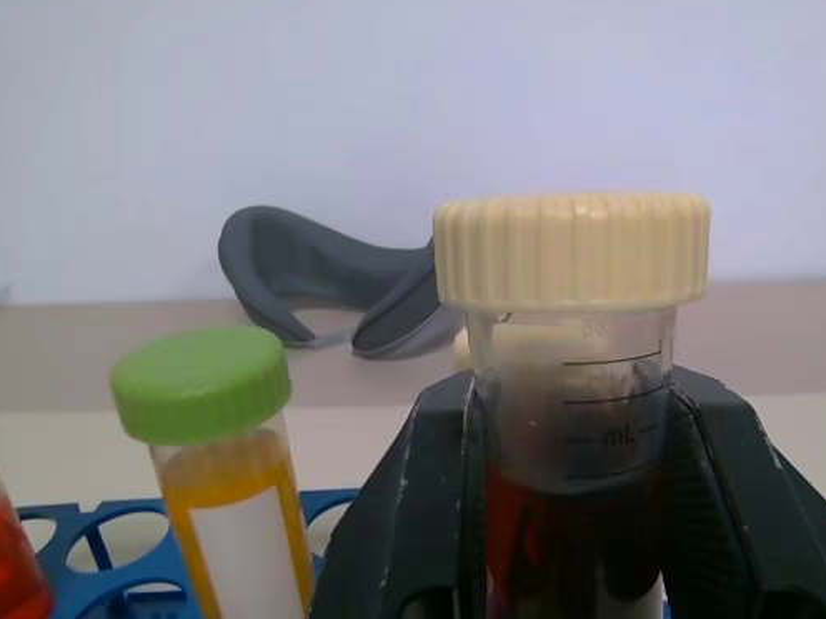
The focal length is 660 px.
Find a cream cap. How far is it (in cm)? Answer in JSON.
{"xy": [552, 252], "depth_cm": 6.9}
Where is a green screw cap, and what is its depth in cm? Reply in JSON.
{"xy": [195, 386], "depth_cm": 12.8}
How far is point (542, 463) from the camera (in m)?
0.076
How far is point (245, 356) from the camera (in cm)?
13.7
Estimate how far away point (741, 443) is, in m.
0.070
